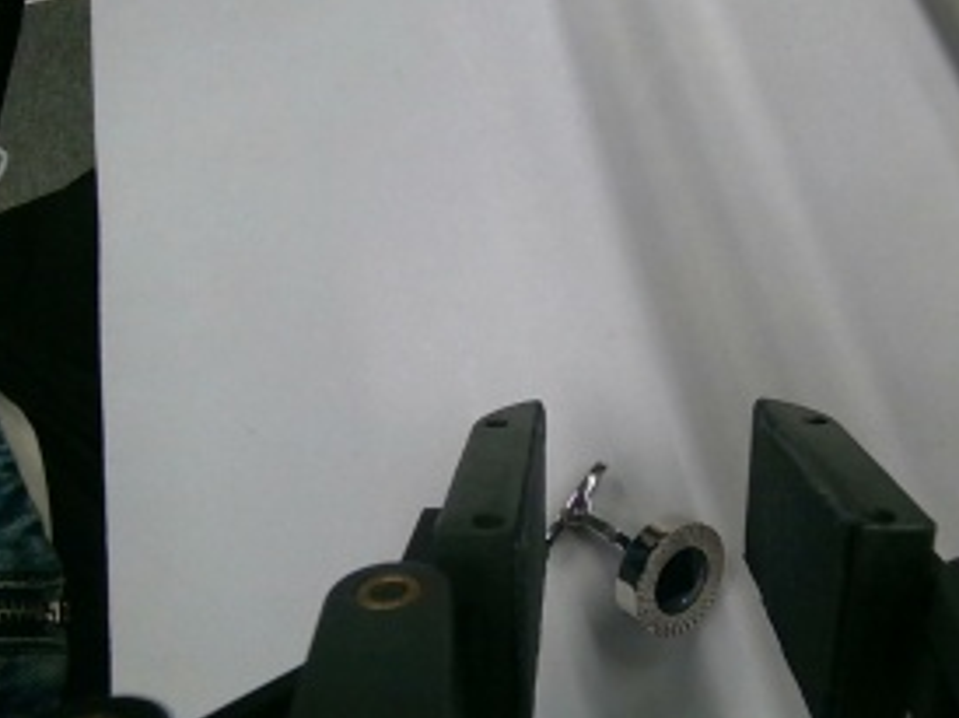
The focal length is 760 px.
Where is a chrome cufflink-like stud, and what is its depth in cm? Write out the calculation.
Pixel: (670, 576)
Edge pixels: (572, 499), (712, 604)
Apparent size = sqrt((712 - 572)^2 + (604 - 499)^2) = 175 px
Actual size ≈ 2.8 cm
Distance from the camera = focal length * actual size / apparent size = 760 * 2.8 / 175 = 12.2 cm
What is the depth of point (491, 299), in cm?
14.2
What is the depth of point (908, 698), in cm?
7.2
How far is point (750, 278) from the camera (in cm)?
13.9
